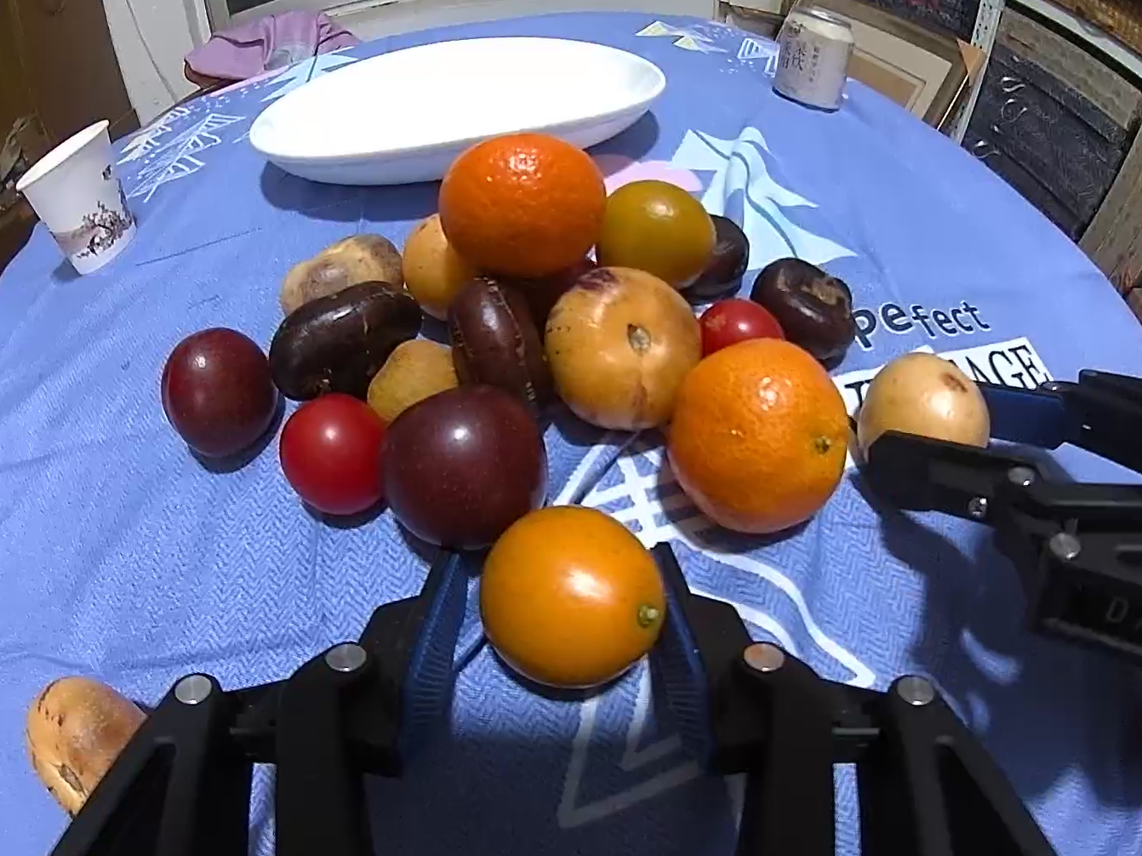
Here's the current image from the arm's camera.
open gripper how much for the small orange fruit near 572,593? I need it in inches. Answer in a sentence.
Side to side, the width of the small orange fruit near 572,593 is about 1.4 in.
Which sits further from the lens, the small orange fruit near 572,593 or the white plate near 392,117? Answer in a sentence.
Looking at the white plate near 392,117 and the small orange fruit near 572,593, the one further back is the white plate.
